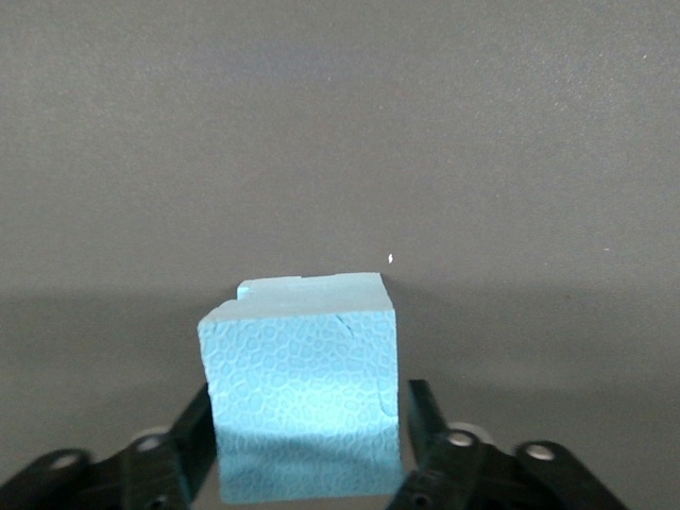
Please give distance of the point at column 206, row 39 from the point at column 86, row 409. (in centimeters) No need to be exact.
about 17 centimeters

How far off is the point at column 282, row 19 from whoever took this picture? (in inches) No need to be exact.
about 6 inches

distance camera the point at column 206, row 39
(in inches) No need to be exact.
about 6 inches

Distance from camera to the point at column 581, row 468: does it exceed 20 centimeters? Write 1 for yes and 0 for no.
0

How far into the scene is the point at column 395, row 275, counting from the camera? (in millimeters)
about 179 millimeters

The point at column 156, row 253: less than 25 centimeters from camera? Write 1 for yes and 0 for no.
1

